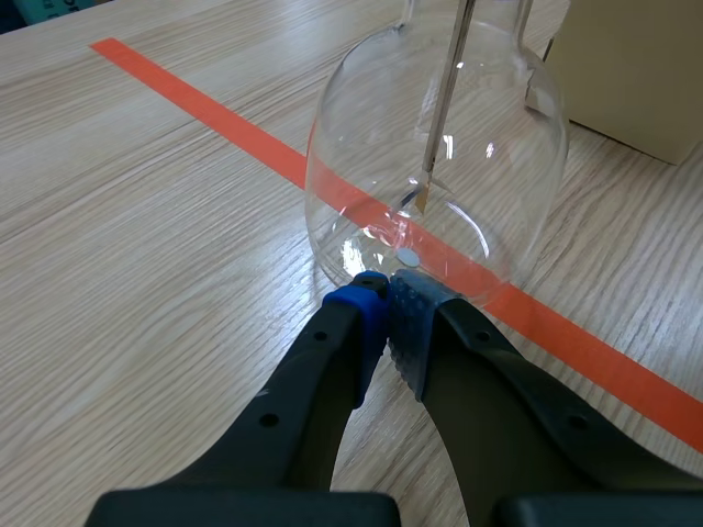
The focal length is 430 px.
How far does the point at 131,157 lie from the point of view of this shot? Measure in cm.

23.9

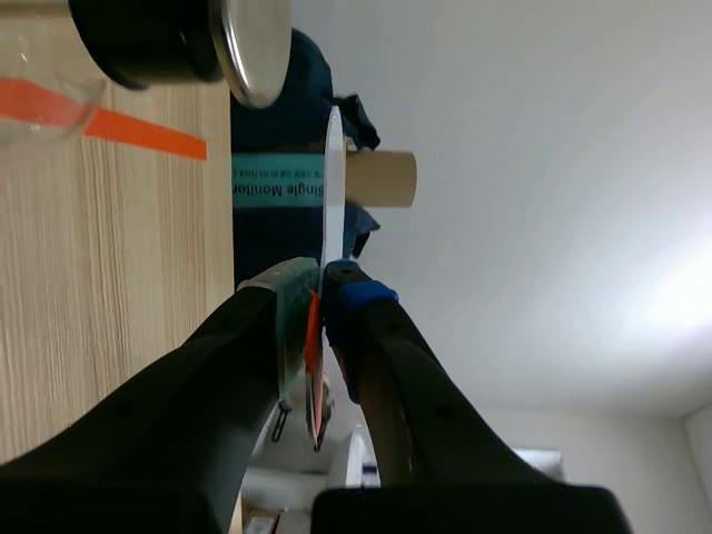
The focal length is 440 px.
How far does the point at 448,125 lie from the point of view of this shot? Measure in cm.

105.4

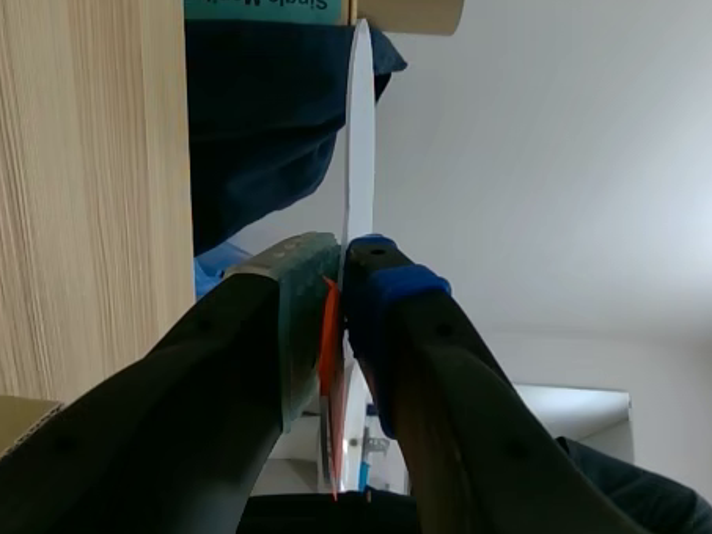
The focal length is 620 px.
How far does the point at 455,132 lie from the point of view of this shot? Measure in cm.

140.4

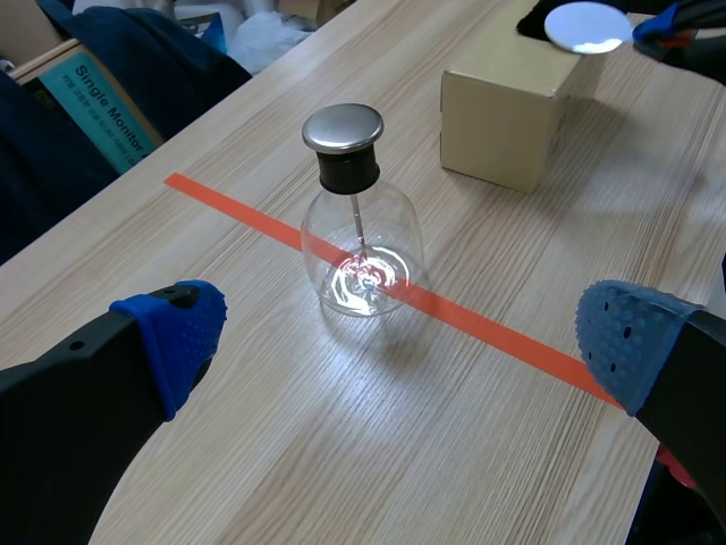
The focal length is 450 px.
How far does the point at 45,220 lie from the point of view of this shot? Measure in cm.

52.9

